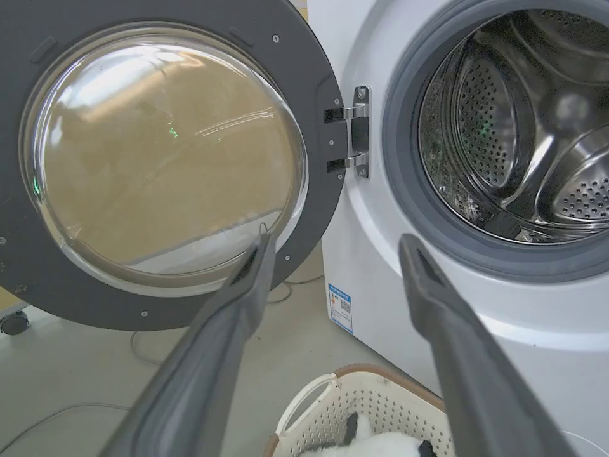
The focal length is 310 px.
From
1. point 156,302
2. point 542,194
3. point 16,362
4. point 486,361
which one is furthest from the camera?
point 16,362

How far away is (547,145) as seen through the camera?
0.580 m

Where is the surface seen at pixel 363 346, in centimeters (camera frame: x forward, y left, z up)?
(69.0, -13.2, -26.6)

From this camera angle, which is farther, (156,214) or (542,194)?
(542,194)

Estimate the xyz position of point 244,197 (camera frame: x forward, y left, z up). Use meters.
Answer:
(0.386, 0.073, 0.038)

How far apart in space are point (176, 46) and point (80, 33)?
82mm

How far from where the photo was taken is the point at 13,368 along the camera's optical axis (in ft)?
2.424

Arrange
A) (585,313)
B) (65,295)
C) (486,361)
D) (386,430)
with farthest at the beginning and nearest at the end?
1. (386,430)
2. (65,295)
3. (585,313)
4. (486,361)

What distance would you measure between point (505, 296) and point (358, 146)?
0.980ft

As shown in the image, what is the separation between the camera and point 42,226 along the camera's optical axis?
13.46 inches

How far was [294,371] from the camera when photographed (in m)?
0.662

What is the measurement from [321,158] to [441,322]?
0.392 meters

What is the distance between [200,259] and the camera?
394 millimetres

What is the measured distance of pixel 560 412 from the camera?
1.188 ft

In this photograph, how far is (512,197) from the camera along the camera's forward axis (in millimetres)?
668

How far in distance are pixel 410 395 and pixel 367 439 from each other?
87mm

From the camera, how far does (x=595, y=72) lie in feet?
1.580

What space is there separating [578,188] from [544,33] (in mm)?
306

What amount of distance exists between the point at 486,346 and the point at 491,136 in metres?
0.749

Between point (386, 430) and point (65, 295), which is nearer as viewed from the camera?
point (65, 295)

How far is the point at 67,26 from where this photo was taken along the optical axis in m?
0.285

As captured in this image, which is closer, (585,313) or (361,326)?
(585,313)

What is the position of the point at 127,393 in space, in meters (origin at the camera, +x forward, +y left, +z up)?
(0.654, 0.364, -0.339)
